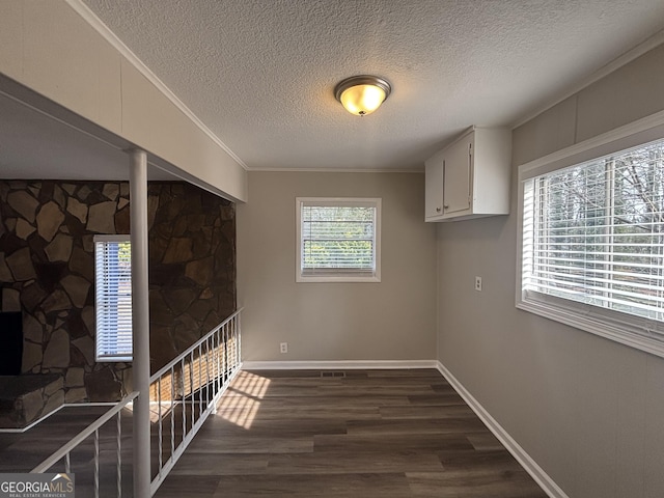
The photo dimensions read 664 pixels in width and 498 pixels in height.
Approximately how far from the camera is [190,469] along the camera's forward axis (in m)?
1.94

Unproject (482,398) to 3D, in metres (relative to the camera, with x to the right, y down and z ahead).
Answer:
(1.30, 1.29, 2.48)

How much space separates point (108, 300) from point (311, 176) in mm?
2667

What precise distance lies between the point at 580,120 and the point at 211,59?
1879 mm

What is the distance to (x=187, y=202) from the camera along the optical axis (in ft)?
10.5

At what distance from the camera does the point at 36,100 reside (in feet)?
2.91

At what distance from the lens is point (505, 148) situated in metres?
2.08

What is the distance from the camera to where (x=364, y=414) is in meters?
2.53

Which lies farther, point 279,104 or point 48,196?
point 48,196

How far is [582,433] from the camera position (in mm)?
1524

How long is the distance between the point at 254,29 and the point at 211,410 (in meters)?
2.79

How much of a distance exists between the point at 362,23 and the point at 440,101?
0.80 meters

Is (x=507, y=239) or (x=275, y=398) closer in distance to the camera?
(x=507, y=239)

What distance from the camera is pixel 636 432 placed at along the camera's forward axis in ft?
4.14

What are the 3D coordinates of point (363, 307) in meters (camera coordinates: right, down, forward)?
(0.38, 0.70, 3.44)

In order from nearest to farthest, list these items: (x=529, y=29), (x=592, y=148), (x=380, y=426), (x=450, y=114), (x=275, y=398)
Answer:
(x=529, y=29) → (x=592, y=148) → (x=450, y=114) → (x=380, y=426) → (x=275, y=398)

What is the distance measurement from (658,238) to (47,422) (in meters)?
4.82

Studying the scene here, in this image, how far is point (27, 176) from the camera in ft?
9.80

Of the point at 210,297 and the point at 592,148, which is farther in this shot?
the point at 210,297

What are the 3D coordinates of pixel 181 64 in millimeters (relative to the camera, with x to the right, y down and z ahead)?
(-688, -840, 1314)

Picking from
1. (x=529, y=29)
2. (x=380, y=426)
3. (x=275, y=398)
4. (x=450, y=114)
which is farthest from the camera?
(x=275, y=398)

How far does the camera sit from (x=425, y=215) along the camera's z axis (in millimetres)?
3039

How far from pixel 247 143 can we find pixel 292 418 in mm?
2387
